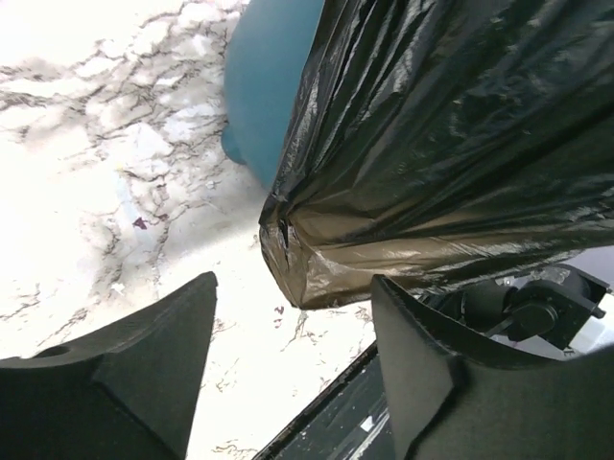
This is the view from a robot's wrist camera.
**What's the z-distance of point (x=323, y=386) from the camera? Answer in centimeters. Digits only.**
35.6

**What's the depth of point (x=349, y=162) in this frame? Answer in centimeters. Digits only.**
11.8

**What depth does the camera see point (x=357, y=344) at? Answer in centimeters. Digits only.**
38.5

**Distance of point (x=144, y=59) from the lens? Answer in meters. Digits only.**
0.273

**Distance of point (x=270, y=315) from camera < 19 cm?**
no

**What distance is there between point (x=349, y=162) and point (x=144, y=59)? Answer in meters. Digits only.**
0.230

